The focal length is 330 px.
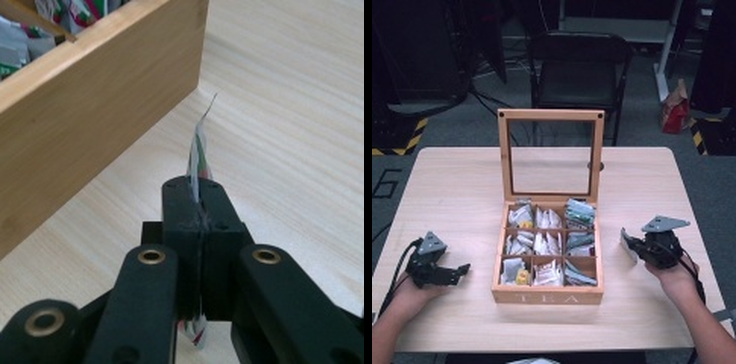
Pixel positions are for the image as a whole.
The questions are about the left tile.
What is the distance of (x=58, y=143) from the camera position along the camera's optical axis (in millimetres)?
138

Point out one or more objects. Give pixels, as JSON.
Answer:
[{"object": "thin tea bag packet", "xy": [197, 157]}]

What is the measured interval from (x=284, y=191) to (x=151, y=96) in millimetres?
90

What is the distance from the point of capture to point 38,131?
0.409ft

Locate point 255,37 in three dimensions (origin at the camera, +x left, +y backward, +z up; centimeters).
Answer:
(-5.6, -25.5, 11.0)

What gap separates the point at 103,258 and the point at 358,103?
0.619 ft

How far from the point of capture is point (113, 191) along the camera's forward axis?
0.576 feet

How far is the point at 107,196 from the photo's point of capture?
0.570 ft

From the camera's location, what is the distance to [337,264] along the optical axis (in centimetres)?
16.4

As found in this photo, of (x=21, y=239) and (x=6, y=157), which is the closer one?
(x=6, y=157)

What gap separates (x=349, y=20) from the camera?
0.897 feet

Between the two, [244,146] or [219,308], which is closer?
[219,308]

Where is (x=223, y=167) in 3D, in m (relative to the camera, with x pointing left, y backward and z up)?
(-0.023, -0.189, 0.008)

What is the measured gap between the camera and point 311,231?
0.172 m

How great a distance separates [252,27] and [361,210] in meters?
0.162

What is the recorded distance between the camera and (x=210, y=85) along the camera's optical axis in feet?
0.734

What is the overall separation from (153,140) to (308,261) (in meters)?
0.106

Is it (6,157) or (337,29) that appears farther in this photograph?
(337,29)
